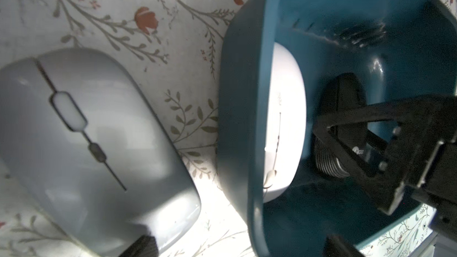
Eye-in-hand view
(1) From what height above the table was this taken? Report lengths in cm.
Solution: The camera is 12.0 cm above the table.
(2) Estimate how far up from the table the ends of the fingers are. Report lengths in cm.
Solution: To bring its tips level with the table, the hand must descend 4.8 cm.
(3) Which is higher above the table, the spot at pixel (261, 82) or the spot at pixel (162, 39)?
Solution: The one that's higher is the spot at pixel (261, 82).
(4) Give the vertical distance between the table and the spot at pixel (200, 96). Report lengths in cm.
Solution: Relative to the table, the height of the spot at pixel (200, 96) is 0.0 cm.
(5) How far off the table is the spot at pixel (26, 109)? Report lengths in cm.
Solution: Relative to the table, the height of the spot at pixel (26, 109) is 1.9 cm.
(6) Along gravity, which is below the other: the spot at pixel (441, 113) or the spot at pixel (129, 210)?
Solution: Of the spot at pixel (441, 113) and the spot at pixel (129, 210), the spot at pixel (129, 210) is lower.
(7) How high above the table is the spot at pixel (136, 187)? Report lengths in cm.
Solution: Relative to the table, the height of the spot at pixel (136, 187) is 2.4 cm.
